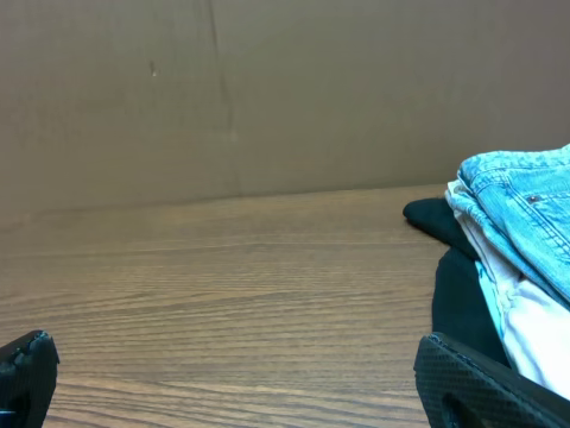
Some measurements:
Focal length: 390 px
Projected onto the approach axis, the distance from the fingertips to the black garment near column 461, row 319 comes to 19cm.
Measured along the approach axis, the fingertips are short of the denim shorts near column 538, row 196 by 26cm.
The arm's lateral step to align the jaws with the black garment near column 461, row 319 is 19cm to the right.
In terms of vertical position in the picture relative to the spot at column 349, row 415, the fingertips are further up.
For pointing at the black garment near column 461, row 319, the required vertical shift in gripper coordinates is down.
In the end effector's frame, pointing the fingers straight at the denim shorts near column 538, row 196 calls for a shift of 28cm to the right and 6cm down.
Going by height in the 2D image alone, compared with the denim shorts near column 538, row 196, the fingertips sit lower.
